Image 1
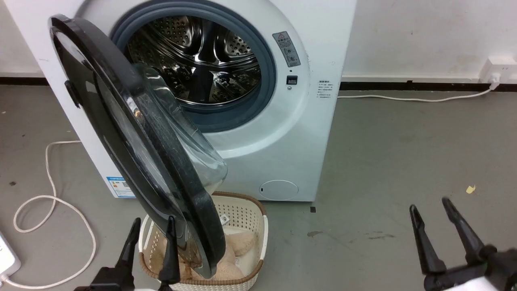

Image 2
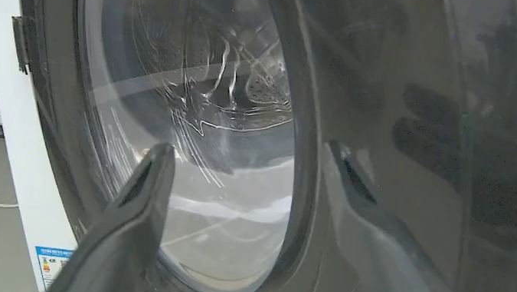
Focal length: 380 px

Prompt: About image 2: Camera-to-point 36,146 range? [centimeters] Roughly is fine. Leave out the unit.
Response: 49

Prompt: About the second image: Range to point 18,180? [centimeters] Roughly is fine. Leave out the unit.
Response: 51

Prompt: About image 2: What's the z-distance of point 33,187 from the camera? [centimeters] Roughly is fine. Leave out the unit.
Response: 52

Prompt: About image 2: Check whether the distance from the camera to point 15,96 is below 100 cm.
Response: Yes

